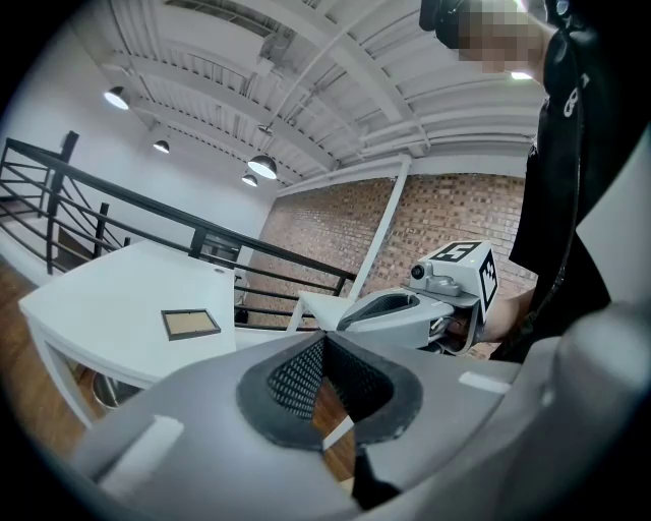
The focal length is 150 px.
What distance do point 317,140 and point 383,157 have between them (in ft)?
4.302

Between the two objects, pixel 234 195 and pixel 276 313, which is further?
pixel 234 195

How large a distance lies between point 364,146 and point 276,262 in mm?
3164

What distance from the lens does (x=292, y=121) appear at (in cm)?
213.5

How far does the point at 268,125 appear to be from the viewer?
195.6 centimetres

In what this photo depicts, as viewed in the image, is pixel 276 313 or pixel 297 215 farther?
pixel 297 215

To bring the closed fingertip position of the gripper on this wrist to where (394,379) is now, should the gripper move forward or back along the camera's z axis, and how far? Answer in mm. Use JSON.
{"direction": "back", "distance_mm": 56}

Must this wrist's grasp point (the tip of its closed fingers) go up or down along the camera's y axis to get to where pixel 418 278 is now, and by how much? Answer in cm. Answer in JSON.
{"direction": "up", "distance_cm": 2.7}

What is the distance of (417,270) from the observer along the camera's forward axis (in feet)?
0.547

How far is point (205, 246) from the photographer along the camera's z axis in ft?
16.612

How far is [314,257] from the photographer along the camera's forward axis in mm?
2598

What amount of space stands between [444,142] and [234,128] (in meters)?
4.191

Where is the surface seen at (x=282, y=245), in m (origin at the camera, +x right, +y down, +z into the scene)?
(-1.089, -0.266, 3.825)

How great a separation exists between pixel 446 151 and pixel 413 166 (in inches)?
18.55

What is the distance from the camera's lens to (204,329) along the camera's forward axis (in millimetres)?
348

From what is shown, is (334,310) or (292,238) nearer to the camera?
(334,310)

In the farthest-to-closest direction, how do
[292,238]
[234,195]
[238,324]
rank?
[234,195] > [292,238] > [238,324]

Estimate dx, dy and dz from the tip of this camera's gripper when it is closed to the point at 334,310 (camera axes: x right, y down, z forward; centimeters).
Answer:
(5.3, 30.9, 86.7)

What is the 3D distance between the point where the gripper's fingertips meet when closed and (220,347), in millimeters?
406

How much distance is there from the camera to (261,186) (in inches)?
206.77

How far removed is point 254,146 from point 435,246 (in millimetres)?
4567

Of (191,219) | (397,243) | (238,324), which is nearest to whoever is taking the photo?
(191,219)

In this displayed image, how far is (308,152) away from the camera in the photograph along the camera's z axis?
2.554m

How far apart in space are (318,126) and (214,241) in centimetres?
546.7

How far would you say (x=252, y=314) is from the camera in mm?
3799

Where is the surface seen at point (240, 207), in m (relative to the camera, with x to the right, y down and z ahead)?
(-3.052, -1.778, 5.012)

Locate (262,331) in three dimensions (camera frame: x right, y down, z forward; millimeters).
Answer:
(-626, 760, 1398)
